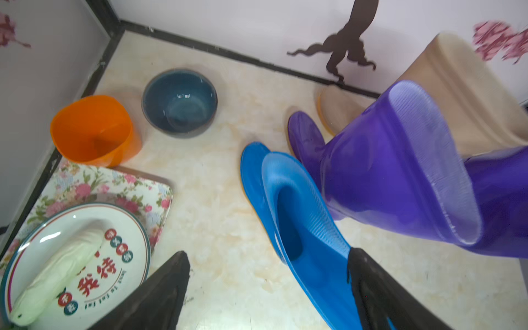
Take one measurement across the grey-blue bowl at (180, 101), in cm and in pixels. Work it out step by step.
Actual size ~ 13.2 cm
Edge pixels: (170, 134), (188, 70)
Size in the image = sqrt((188 - 170)**2 + (134 - 70)**2) = 66 px
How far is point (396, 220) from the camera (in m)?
0.209
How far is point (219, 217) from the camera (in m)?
0.381
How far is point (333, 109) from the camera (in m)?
0.463
